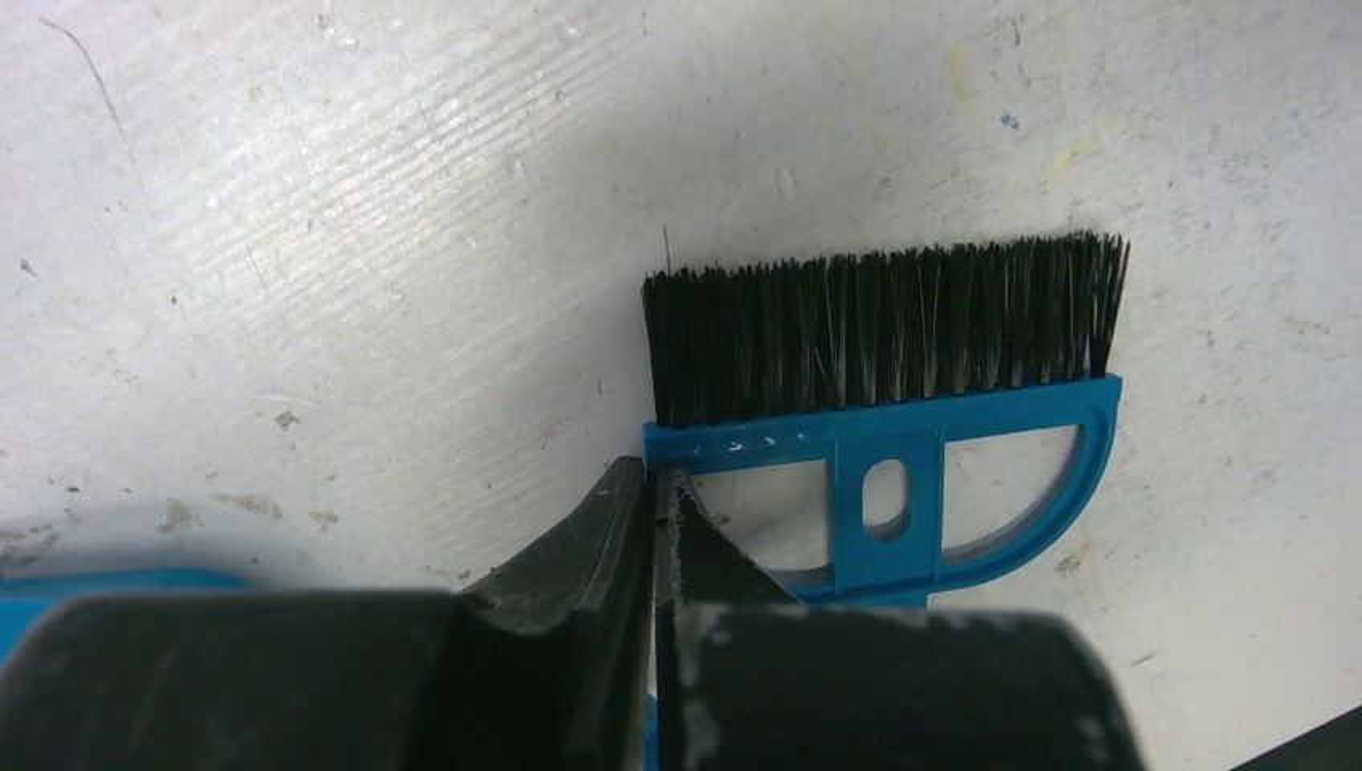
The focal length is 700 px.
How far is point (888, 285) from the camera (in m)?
0.147
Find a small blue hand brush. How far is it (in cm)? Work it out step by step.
Location: (839, 360)
Edges: (644, 450), (1114, 408)
Span in the image = √((1114 - 644)² + (450 - 408)²) = 472 px
Real span ≈ 11.0 cm
Depth = focal length · real span / span in the image = 700 · 11.0 / 472 = 16.3 cm
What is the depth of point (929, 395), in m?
0.154
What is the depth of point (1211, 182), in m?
0.152
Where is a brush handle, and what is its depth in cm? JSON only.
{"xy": [895, 569], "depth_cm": 16.7}
